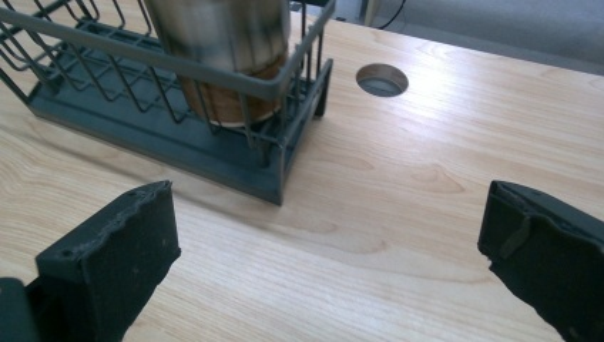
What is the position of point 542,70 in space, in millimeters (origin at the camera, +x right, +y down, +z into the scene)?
(241, -100, 308)

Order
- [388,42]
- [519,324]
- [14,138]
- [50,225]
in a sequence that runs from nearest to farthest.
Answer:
[519,324]
[50,225]
[14,138]
[388,42]

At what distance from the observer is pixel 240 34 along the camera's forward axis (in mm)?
143

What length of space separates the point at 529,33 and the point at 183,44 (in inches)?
77.65

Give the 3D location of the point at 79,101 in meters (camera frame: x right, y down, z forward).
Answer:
(-0.178, -0.055, 0.245)

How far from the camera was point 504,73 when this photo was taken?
1.001 feet

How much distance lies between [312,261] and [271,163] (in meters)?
0.07

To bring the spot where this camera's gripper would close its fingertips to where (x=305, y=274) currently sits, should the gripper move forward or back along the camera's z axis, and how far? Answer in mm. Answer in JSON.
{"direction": "forward", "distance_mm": 78}

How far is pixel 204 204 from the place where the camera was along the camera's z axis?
0.22m

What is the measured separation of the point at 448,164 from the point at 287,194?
12.7 cm

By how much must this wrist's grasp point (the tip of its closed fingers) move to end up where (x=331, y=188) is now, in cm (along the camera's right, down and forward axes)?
(1.3, 0.7, 11.3)

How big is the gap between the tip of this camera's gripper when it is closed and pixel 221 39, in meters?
0.09

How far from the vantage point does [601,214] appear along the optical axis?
0.707 ft

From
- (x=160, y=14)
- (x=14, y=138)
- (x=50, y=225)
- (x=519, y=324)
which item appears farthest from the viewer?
(x=14, y=138)

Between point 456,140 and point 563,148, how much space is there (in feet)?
0.28

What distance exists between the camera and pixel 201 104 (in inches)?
6.98

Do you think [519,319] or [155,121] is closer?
[519,319]

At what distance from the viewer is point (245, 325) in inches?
6.83

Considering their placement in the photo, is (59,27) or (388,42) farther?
(388,42)

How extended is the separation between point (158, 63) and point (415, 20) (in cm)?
176.3

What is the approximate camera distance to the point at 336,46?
0.33 m

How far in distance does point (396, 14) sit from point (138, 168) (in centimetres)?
168.7

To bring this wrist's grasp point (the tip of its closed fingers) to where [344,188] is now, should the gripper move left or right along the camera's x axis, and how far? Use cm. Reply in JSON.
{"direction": "right", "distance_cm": 2.2}

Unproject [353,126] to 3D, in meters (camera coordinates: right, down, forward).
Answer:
(0.044, -0.038, 0.261)

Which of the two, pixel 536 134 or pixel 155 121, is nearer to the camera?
pixel 155 121

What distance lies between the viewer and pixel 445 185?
228 millimetres

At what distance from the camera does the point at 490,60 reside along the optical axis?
317 millimetres
